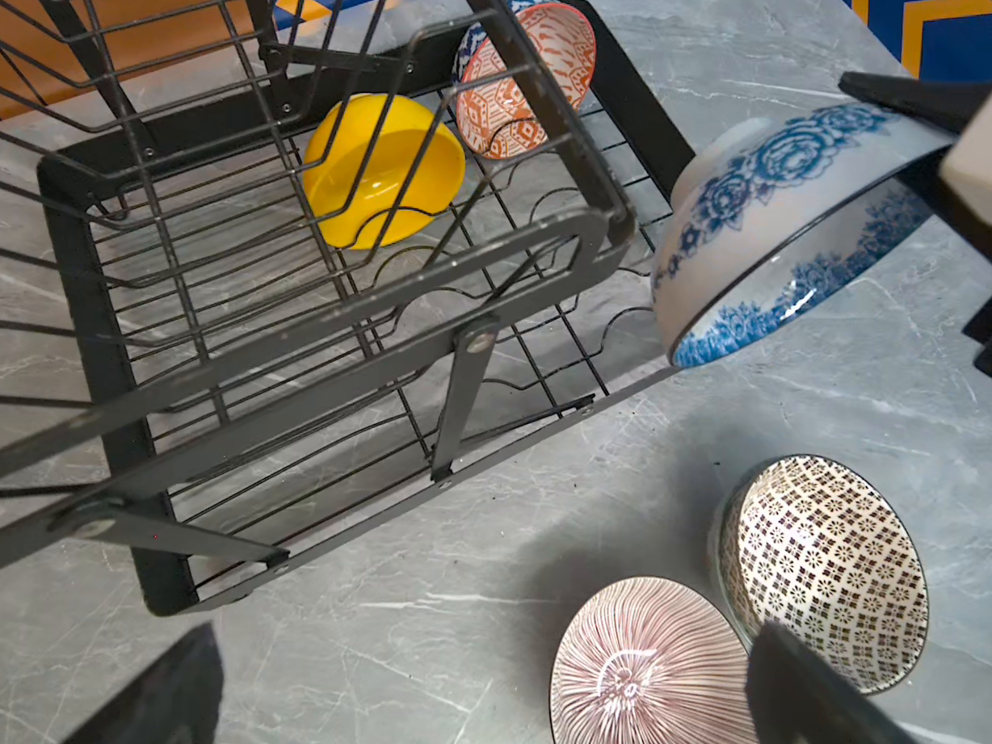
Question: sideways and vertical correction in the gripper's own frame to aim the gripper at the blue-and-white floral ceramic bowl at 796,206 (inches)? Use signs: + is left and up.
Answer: [-3.7, 2.0]

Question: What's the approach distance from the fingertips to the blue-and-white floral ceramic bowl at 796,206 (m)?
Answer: 0.100

